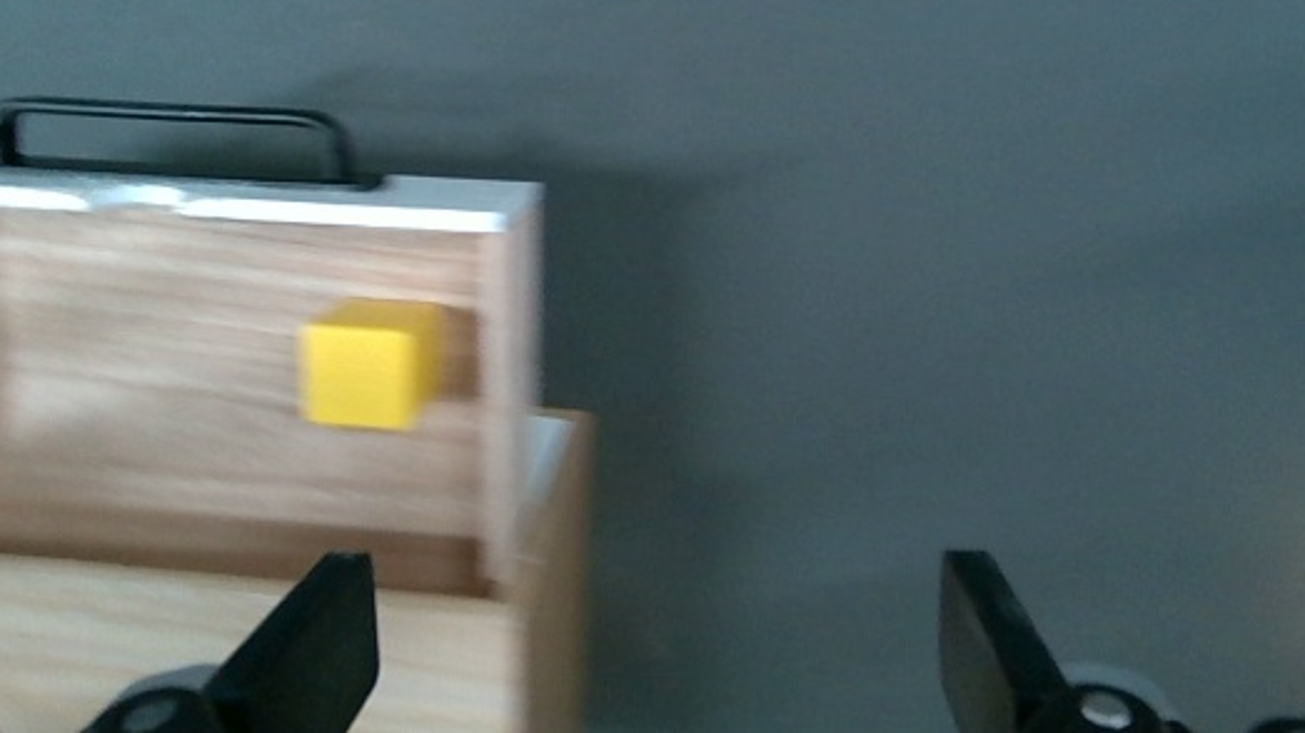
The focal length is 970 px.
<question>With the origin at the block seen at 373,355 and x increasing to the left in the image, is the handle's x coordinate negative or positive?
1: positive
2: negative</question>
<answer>1</answer>
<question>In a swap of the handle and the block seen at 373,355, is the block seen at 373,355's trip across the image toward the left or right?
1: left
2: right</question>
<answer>1</answer>
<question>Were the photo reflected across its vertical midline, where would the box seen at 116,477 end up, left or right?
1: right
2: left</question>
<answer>1</answer>
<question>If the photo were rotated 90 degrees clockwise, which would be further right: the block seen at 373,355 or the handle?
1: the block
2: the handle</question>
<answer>2</answer>
